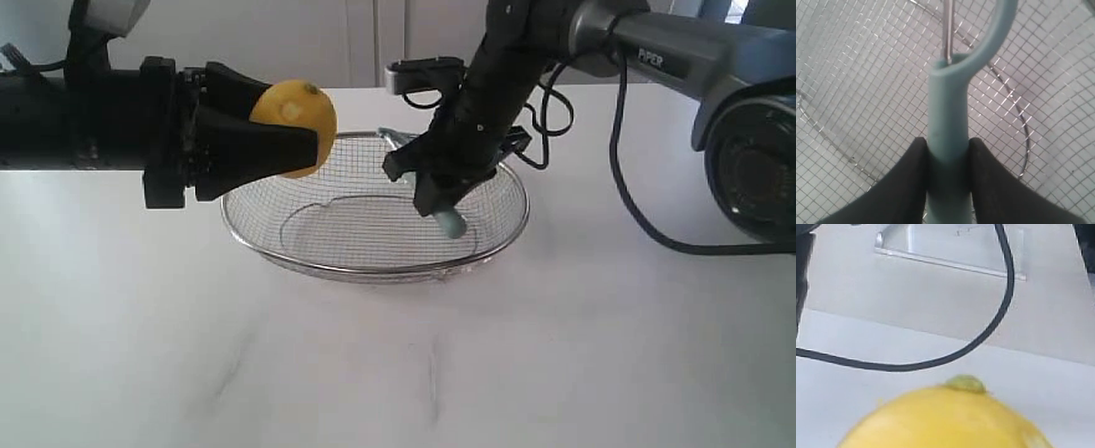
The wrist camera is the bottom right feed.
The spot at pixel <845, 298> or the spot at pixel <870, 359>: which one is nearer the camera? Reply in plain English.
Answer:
Pretty sure it's the spot at pixel <870, 359>.
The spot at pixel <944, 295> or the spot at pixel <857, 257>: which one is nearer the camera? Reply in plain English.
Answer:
Pretty sure it's the spot at pixel <944, 295>.
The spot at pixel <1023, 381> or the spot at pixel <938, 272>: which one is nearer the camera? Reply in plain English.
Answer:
Pretty sure it's the spot at pixel <1023, 381>.
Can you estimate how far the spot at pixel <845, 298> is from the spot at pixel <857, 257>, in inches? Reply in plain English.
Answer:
About 8.6 inches apart.
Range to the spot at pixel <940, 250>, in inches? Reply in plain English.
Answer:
That's 46.7 inches.
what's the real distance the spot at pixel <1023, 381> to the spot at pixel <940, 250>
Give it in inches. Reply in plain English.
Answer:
~22.0 inches
